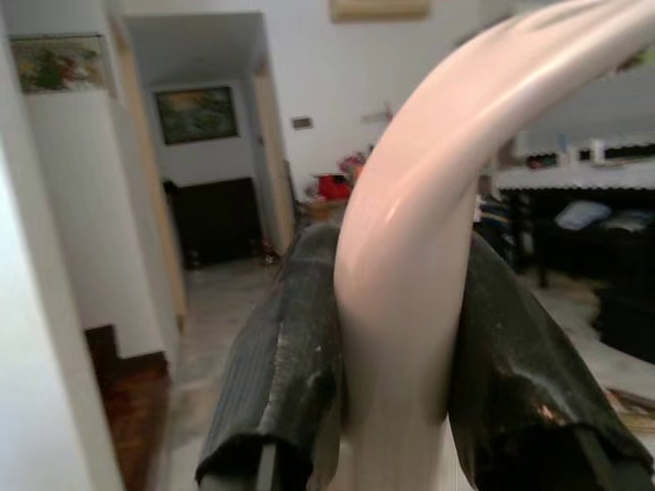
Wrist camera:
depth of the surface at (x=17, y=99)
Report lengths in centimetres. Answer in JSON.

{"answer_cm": 79.2}

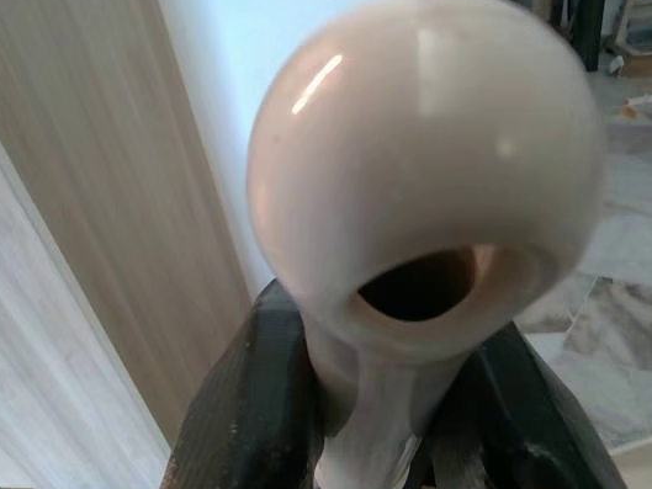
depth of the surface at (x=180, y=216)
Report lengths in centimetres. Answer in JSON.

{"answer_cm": 84.7}

